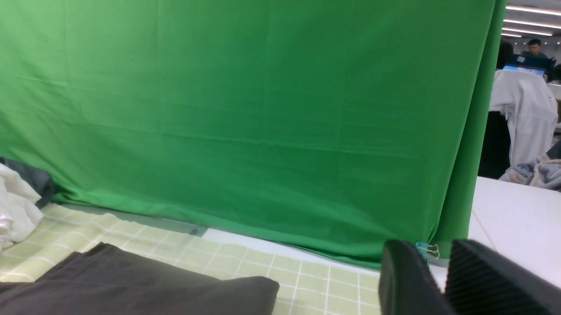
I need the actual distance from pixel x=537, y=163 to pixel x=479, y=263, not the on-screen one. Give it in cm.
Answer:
164.9
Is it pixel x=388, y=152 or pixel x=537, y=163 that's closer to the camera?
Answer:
pixel x=388, y=152
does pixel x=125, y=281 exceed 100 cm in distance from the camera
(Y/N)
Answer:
N
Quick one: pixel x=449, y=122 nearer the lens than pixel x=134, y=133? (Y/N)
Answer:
Y
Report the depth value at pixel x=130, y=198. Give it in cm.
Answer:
79.1
